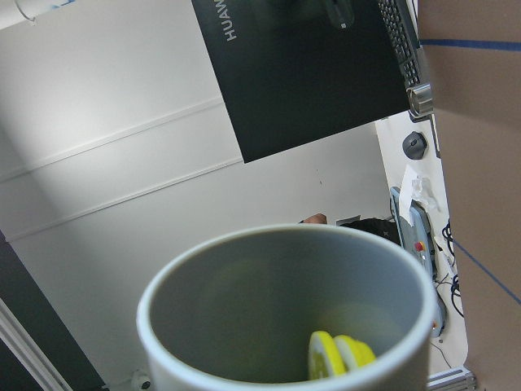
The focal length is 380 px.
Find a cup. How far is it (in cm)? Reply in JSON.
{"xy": [230, 313], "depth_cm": 13.5}
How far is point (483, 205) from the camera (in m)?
0.609
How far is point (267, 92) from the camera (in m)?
0.678
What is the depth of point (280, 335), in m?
0.143
